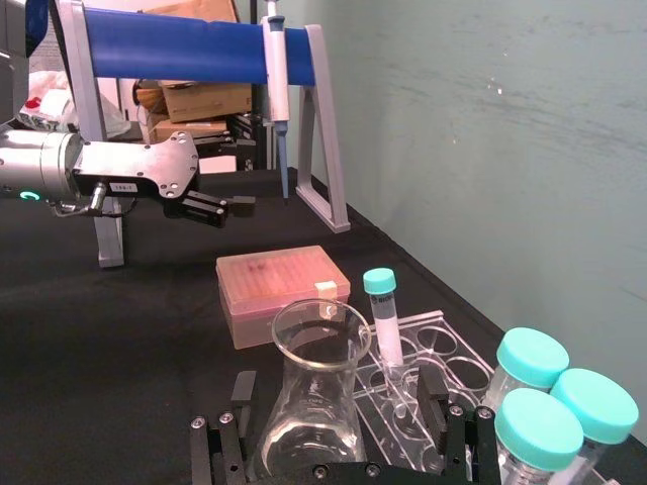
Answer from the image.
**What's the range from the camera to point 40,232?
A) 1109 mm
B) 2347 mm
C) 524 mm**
C

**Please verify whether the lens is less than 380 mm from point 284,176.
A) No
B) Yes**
A

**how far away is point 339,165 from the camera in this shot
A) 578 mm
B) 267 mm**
A

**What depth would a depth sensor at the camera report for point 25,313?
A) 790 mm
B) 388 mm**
B

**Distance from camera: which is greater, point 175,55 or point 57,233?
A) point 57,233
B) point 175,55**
A

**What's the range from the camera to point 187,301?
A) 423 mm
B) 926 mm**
A

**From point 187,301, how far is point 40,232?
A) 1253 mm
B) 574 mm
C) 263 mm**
C

